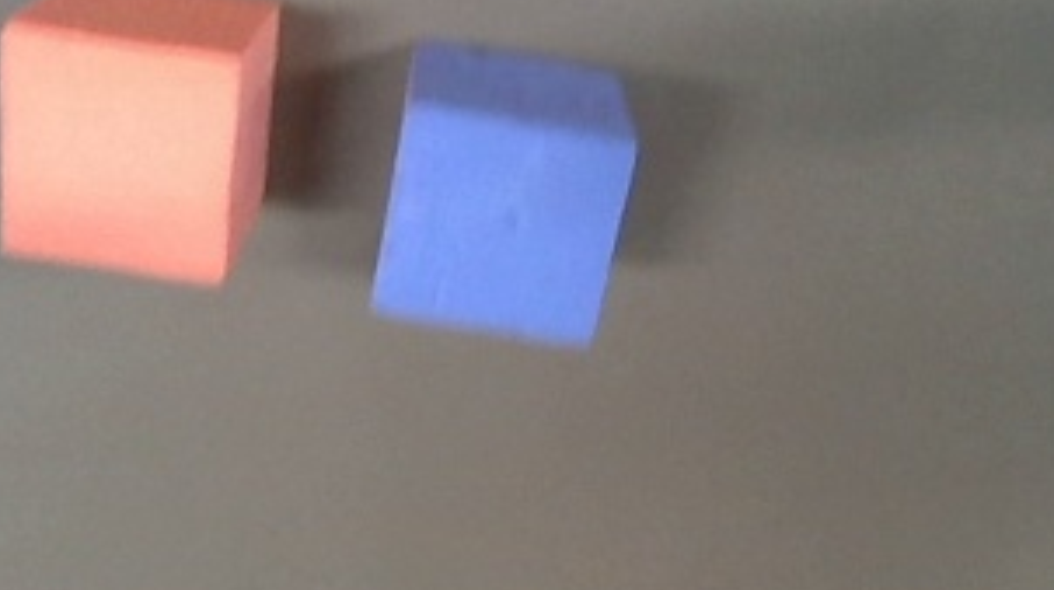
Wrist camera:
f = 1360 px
A gripper closing on the purple block seen at x=514, y=162 needs an opening of about 5.8 cm.
Seen from the camera, the orange block seen at x=134, y=82 lies at a depth of 33.9 cm.
Looking through the camera, the purple block seen at x=514, y=162 is about 34.3 cm away.
